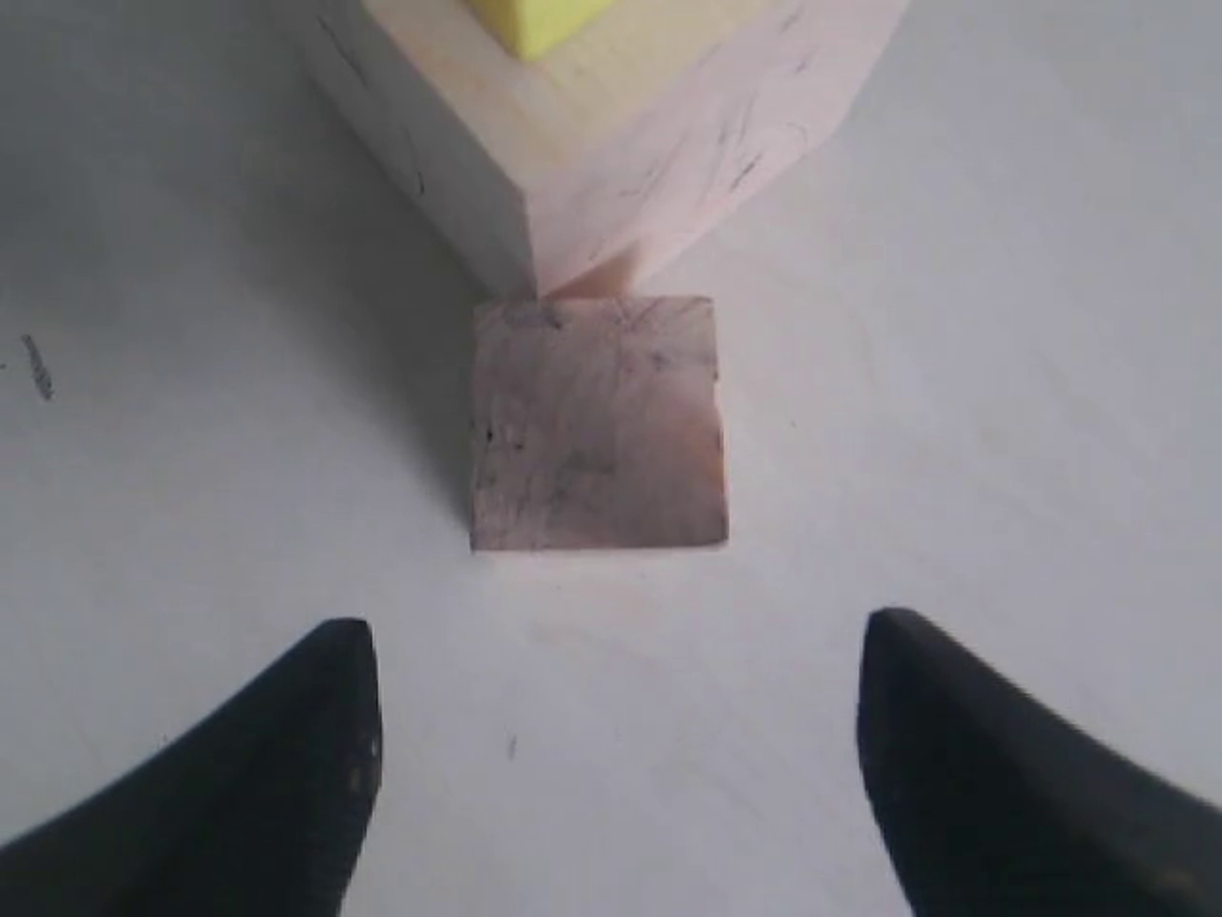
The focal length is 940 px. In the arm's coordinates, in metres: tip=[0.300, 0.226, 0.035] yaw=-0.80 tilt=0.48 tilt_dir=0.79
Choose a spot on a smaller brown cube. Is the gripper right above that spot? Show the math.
Smaller brown cube: pixel (596, 438)
Where the gripper would land: (612, 640)
Gap right in the image ≈ -0.003 m
Gap up in the image ≈ 0.034 m
Image right, in the arm's axes = (cos(yaw), sin(yaw)) = (cos(-0.80), sin(-0.80)) = (0.697, -0.717)
Image up, in the arm's axes = (-sin(yaw), cos(yaw)) = (0.717, 0.697)
Move = gap right · image right + gap up · image up = -0.003 · (0.697, -0.717) + 0.034 · (0.717, 0.697) = (0.022, 0.026) m
Goal = tip + move = (0.300, 0.226) + (0.022, 0.026) = (0.322, 0.252) m
Length of the move = √(0.022² + 0.026²) = 0.034 m
Lined up (within 0.02 m)? 0.034 ≥ 0.02, so no
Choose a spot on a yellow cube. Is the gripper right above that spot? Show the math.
Yellow cube: pixel (527, 27)
Where the gripper would land: (612, 640)
Gap right in the image ≈ -0.012 m
Gap up in the image ≈ 0.074 m
Image right, in the arm's axes = (cos(yaw), sin(yaw)) = (cos(-0.80), sin(-0.80)) = (0.697, -0.717)
Image up, in the arm's axes = (-sin(yaw), cos(yaw)) = (0.717, 0.697)
Move = gap right · image right + gap up · image up = -0.012 · (0.697, -0.717) + 0.074 · (0.717, 0.697) = (0.045, 0.060) m
Goal = tip + move = (0.300, 0.226) + (0.045, 0.060) = (0.345, 0.286) m
Length of the move = √(0.045² + 0.060²) = 0.075 m
Lined up (within 0.02 m)? 0.075 ≥ 0.02, so no
